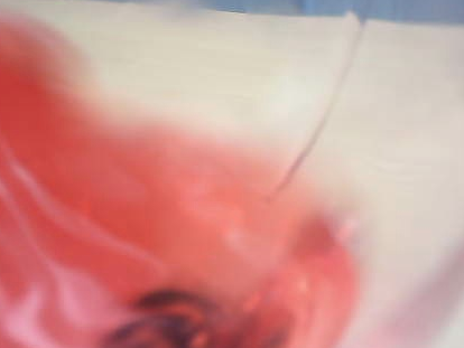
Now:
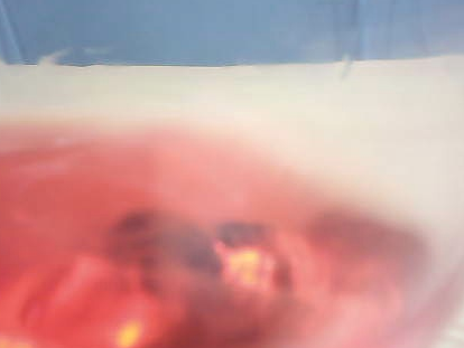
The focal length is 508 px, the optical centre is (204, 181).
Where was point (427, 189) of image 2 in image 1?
[368, 188]
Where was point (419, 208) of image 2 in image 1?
[359, 213]
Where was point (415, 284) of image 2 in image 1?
[347, 314]
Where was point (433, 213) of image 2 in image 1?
[372, 220]
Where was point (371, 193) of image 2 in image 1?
[312, 191]
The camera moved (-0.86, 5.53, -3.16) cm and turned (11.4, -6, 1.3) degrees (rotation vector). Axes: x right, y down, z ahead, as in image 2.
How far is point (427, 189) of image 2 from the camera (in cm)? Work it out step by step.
Match in image 1: (368, 188)
Lens distortion: small
Without the rotation = (368, 188) rotated by (-11.4, 6, -1.3) degrees = (435, 289)
Disparity in y = 289 - 189 = 100 px
Pixels from centre = 289 - 181 = 108 px
Depth = (focal length · move down - pixels from centre · move ahead) / disparity = (508 · 5.53 - 108 · (-3.16)) / 100 = (2809.24 - (-341.28)) / 100 = 3150.52 / 100 = 31.5 cm
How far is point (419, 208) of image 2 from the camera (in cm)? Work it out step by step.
Match in image 1: (359, 213)
Lens distortion: small
Without the rotation = (359, 213) rotated by (-11.4, 6, -1.3) degrees = (428, 316)
Disparity in y = 316 - 208 = 108 px
Pixels from centre = 316 - 181 = 135 px
Depth = (focal length · move down - pixels from centre · move ahead) / disparity = (508 · 5.53 - 135 · (-3.16)) / 108 = (2809.24 - (-426.6)) / 108 = 3235.84 / 108 = 30.0 cm
